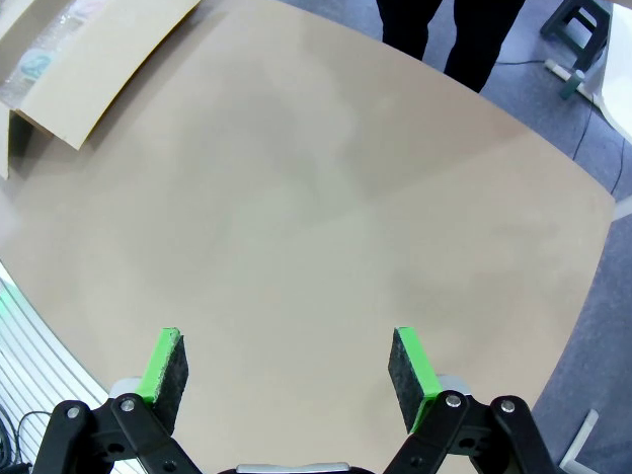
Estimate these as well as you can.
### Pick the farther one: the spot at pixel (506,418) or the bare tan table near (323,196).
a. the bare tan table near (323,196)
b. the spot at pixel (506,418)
a

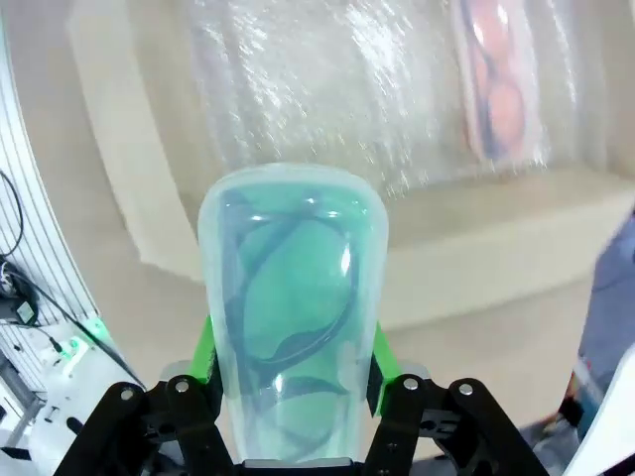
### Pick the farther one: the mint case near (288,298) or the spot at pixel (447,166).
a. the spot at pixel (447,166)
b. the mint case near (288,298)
a

